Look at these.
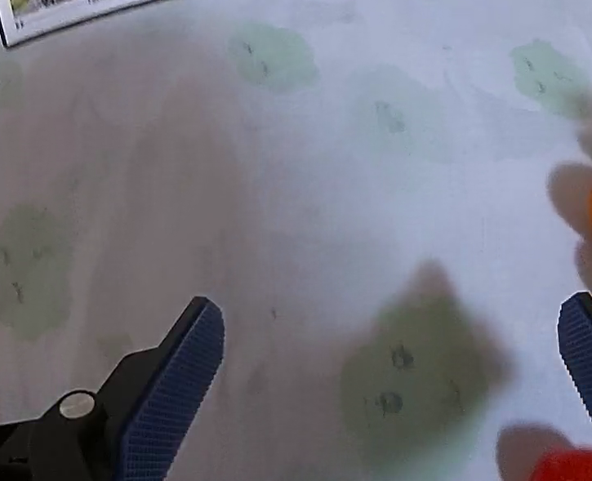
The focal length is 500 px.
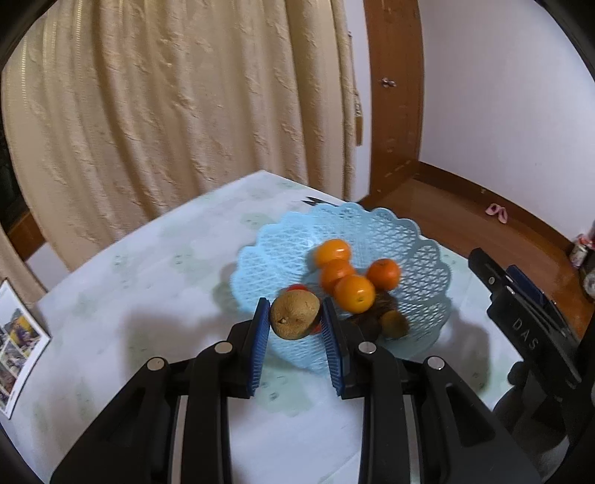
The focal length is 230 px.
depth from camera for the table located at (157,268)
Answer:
It's about 30.9 cm away.
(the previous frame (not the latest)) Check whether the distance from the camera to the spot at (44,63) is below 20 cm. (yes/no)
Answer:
No.
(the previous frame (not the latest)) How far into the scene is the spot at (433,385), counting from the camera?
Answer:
Its depth is about 15.0 cm.
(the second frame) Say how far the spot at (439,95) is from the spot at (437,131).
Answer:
My estimate is 37.4 cm.
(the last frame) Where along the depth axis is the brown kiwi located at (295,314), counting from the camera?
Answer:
That's 10.7 cm.
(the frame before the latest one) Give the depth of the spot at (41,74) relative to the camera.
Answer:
Depth: 27.6 cm.
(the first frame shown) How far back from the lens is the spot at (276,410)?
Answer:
Estimated at 15.1 cm.
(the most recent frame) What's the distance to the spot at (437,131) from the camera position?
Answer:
The camera is 170.6 cm from the spot at (437,131).
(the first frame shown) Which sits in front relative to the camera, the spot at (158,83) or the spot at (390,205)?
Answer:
The spot at (390,205) is closer.
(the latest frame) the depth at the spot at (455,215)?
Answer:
The camera is 159.4 cm from the spot at (455,215).
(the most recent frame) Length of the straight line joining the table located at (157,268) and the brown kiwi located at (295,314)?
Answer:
Best guess: 29.6 cm.
